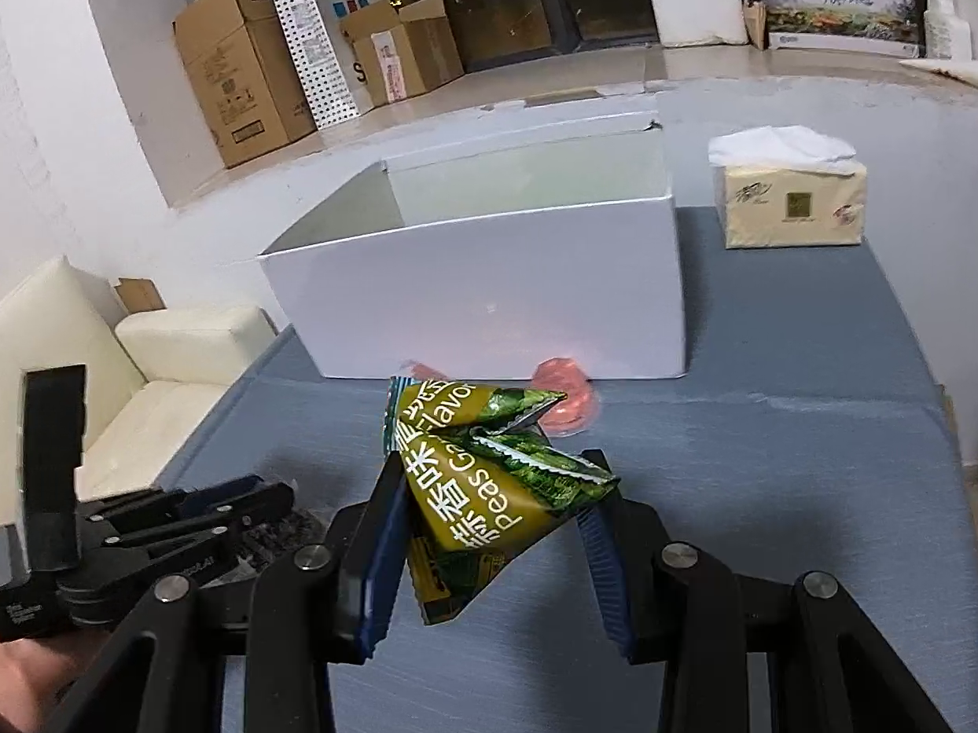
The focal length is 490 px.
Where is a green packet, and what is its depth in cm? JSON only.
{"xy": [489, 483], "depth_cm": 9.9}
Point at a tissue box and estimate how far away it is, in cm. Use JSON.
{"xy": [768, 207], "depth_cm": 34.4}
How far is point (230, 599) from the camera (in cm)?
6.7
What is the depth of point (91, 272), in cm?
107.8
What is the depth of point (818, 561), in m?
0.17
